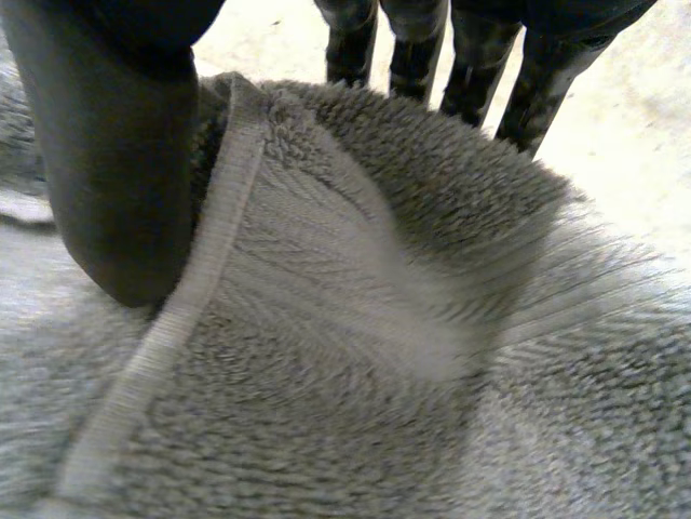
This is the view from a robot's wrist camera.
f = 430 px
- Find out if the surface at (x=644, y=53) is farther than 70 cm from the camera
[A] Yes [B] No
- [B] No
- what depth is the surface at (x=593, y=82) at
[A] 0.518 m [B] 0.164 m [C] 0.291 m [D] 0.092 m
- [A] 0.518 m
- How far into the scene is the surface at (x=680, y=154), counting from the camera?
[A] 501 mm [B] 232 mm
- [A] 501 mm
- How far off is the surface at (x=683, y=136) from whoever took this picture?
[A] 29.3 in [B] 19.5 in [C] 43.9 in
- [B] 19.5 in
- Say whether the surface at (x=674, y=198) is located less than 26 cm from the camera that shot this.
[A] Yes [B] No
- [B] No
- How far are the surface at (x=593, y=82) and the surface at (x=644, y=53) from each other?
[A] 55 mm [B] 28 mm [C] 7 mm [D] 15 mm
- [A] 55 mm
